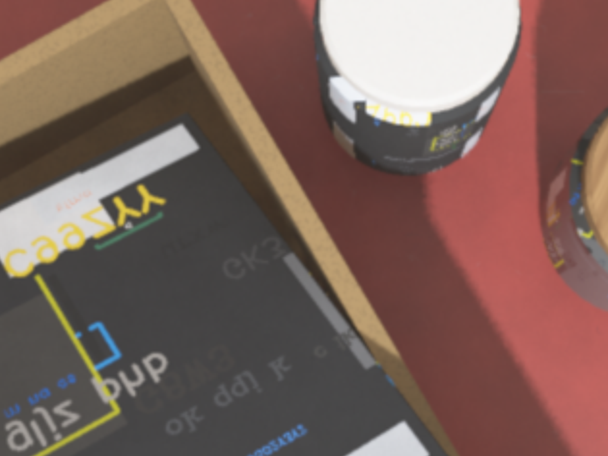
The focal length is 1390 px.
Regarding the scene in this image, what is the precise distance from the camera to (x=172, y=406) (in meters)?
0.493

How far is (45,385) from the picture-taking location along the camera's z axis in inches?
19.78

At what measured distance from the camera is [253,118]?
0.519 metres

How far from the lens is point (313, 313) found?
1.676 feet

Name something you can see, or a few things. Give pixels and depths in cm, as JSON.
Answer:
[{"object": "jar", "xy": [414, 43], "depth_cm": 50.2}]

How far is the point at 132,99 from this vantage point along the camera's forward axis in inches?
24.89

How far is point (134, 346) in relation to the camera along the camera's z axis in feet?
1.669

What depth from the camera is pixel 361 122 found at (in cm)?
54.4

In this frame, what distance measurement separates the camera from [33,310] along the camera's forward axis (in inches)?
20.54

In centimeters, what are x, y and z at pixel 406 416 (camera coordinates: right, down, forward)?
(3.5, 6.5, 48.3)
